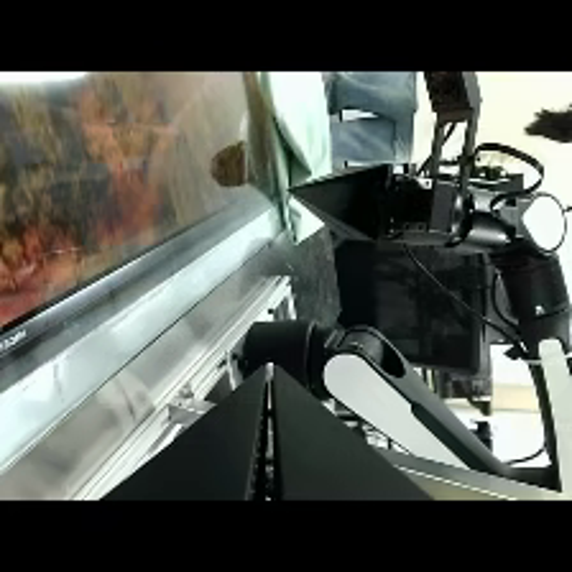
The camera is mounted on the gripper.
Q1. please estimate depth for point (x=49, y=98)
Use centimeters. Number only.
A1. 40.9

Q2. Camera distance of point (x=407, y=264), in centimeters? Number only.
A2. 167.3

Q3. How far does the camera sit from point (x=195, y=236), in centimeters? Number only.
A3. 60.9

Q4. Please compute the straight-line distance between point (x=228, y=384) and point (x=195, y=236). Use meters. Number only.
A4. 0.154

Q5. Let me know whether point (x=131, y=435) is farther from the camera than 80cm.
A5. no

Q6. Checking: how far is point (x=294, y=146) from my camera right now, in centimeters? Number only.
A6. 83.1

